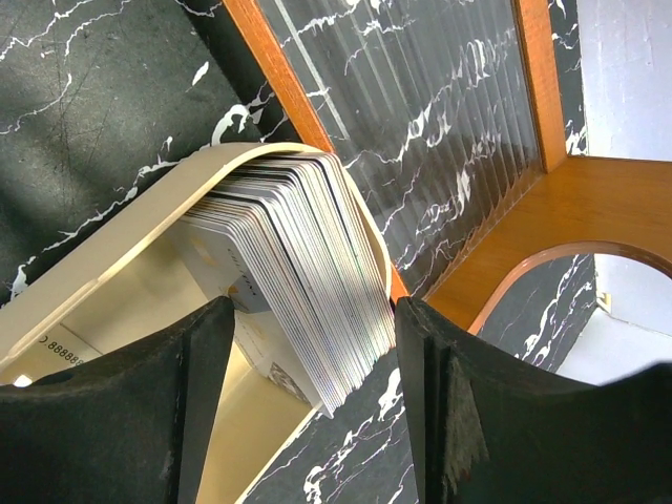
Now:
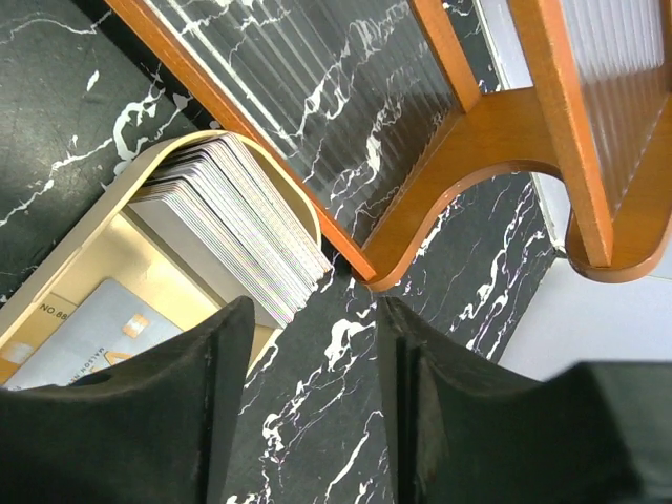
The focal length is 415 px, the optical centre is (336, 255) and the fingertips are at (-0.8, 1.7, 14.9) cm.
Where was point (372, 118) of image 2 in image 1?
[466, 151]
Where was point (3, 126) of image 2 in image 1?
[93, 117]
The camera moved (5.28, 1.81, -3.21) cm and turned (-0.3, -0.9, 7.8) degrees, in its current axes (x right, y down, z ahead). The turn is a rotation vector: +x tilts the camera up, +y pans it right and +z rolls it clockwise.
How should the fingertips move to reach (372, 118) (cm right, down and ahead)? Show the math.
Match in image 1: (466, 151)
Lens distortion: small
Without the rotation = (466, 151) rotated by (0.3, 0.9, -7.8) degrees = (458, 131)
Parallax in x = 458 - 372 = 86 px
Pixels from centre = 458 - 336 = 122 px
Depth = (focal length · move right - pixels from centre · move ahead) / parallax = (415 · 5.28 - 122 · (-3.21)) / 86 = (2191.2 - (-391.62)) / 86 = 2582.82 / 86 = 30.0 cm
Right of the camera = (x - centre x) · depth / focal length = (372 - 336) · 30.0 / 415 = 2.6 cm
Down from the camera = (y - centre y) · depth / focal length = (118 - 255) · 30.0 / 415 = -9.9 cm
Offset = (right, down, depth) - fingertips = (2.6, -9.9, 30.0) - (-0.8, 1.7, 14.9) = (3.4, -11.6, 15.1) cm
Between the fingers? no
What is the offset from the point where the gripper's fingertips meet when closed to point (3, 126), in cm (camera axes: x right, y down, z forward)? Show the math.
Match in image 1: (93, 117)
Lens distortion: small
Without the rotation = (93, 117) rotated by (0.3, 0.9, -7.8) degrees = (85, 149)
Parallax in x = 85 - 3 = 82 px
Pixels from centre = 85 - 336 = -251 px
Depth = (focal length · move right - pixels from centre · move ahead) / parallax = (415 · 5.28 - (-251) · (-3.21)) / 82 = (2191.2 - 805.71) / 82 = 1385.49 / 82 = 16.9 cm
Right of the camera ≈ -13.8 cm
Down from the camera ≈ -5.3 cm
Offset = (right, down, depth) - fingertips = (-13.8, -5.3, 16.9) - (-0.8, 1.7, 14.9) = (-13.0, -7.0, 2.0) cm
Between the fingers? no
